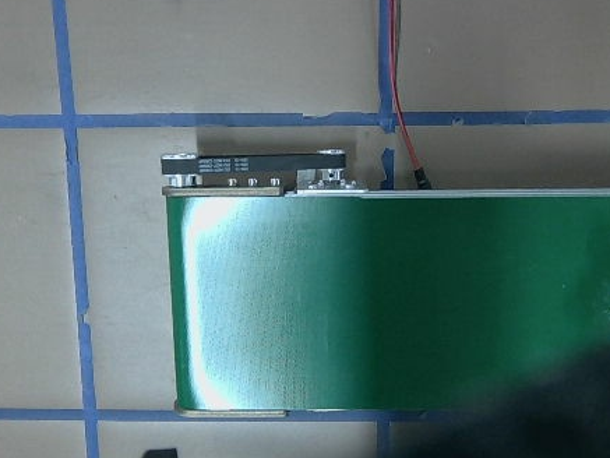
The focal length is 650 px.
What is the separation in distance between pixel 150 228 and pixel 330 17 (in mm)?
210

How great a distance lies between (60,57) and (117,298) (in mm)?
188

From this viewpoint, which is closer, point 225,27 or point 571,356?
point 571,356

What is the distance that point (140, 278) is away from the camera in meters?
0.513

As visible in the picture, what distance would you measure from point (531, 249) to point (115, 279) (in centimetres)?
31.3

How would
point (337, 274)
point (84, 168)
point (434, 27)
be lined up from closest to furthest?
point (337, 274), point (434, 27), point (84, 168)

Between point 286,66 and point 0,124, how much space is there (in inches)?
8.75

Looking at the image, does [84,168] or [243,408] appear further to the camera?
[84,168]

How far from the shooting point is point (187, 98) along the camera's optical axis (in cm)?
48.7

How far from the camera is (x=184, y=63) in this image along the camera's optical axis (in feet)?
1.583

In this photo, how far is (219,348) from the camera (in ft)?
1.458

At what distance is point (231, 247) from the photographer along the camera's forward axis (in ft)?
1.418

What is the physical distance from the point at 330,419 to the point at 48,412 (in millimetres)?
232

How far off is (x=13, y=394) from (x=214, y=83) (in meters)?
0.303

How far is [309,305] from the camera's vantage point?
1.434ft

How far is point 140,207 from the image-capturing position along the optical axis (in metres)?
0.503

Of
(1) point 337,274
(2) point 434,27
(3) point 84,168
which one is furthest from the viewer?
(3) point 84,168

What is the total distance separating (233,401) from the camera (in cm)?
45.0

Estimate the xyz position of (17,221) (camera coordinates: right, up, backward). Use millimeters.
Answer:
(-224, 6, -510)

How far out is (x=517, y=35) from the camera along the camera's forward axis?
1.536 ft

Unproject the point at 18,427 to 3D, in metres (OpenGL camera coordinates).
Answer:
(-0.236, -0.164, -0.541)

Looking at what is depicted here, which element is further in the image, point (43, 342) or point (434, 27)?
point (43, 342)

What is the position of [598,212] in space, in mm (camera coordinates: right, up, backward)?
(191, 10, -418)
